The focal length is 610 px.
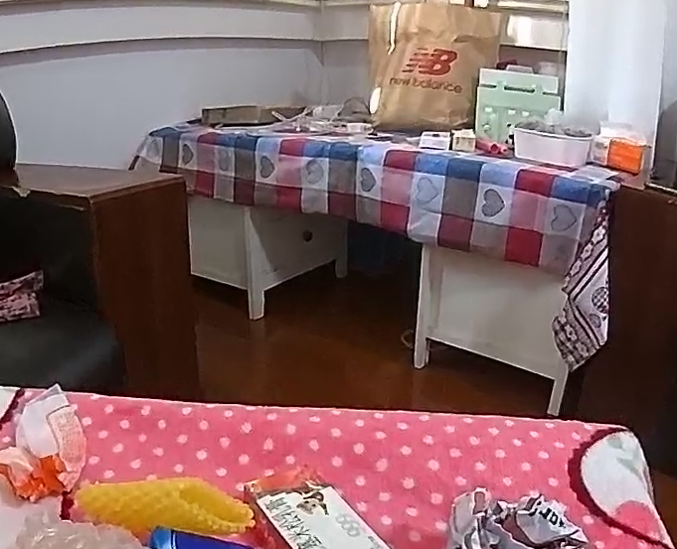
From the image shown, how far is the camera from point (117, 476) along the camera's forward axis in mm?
344

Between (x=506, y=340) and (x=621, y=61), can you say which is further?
(x=621, y=61)

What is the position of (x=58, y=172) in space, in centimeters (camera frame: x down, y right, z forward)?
(-21.7, -53.4, 109.4)

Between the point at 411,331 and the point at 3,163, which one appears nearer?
the point at 3,163

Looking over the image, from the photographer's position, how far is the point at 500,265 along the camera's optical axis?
1314 mm

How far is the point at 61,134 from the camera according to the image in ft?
5.098

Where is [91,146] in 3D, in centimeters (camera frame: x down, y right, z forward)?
(-39.4, -69.9, 165.3)

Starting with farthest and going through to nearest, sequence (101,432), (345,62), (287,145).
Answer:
(345,62) → (287,145) → (101,432)

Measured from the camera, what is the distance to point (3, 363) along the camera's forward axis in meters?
0.762

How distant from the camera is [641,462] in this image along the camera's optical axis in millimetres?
352

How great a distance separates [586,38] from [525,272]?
804 mm

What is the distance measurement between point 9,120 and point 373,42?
3.466 feet

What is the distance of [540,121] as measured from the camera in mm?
1417

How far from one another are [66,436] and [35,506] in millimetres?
48

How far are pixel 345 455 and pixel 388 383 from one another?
43.64 inches

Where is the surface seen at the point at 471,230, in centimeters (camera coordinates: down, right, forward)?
(-9.8, 28.1, 128.3)

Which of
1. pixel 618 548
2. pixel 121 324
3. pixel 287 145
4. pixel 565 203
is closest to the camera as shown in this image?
pixel 618 548

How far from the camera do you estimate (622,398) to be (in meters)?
1.105

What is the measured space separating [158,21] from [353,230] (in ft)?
3.085

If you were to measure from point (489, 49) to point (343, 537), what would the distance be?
159.6 cm

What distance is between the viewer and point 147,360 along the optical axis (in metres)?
0.960

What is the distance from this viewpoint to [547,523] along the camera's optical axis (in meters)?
0.244

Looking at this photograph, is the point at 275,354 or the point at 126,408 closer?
the point at 126,408
